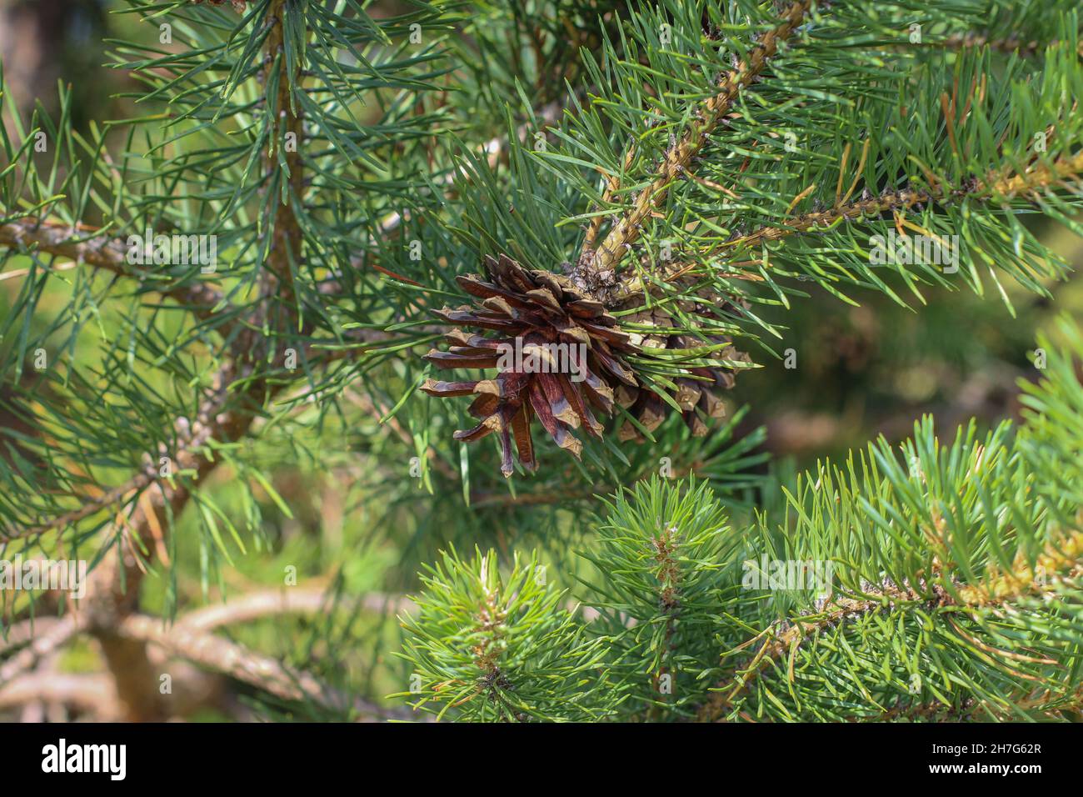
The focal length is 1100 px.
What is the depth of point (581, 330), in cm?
23.1
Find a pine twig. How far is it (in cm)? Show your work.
Pixel: (244, 664)
Edge pixels: (122, 621), (404, 714)
Size in the image = √((404 − 122)² + (714 − 621)²) = 297 px
True size ≈ 10.0 cm
Distance = focal length × true size ÷ size in the image = 1100 × 10.0 ÷ 297 = 37.0 cm
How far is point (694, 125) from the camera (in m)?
0.229
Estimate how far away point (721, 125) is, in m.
0.231
